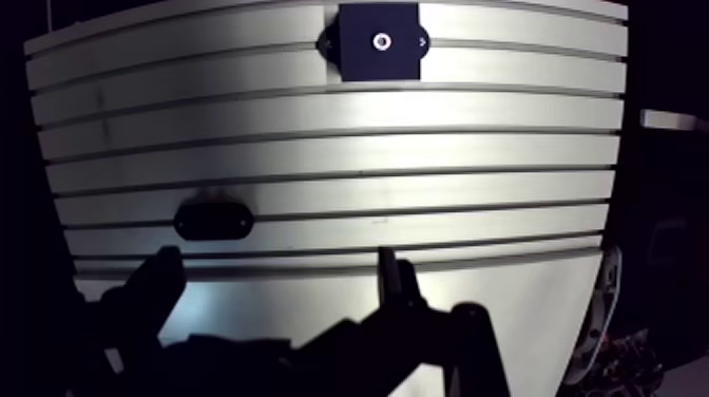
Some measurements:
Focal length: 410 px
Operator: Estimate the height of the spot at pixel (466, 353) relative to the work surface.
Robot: 37.1 cm.
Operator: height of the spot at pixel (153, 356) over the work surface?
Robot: 37.6 cm.
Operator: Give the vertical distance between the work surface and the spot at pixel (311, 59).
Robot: 0.0 cm.
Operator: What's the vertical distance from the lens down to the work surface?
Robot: 44.7 cm.
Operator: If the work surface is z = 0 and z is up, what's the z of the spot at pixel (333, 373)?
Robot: 38.0 cm.
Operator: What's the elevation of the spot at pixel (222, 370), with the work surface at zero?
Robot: 37.7 cm.
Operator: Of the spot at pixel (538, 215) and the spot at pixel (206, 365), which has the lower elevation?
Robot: The spot at pixel (538, 215).
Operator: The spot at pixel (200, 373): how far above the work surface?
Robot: 38.0 cm.
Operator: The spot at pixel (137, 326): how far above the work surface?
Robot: 36.1 cm.
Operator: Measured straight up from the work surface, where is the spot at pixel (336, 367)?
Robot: 37.8 cm.
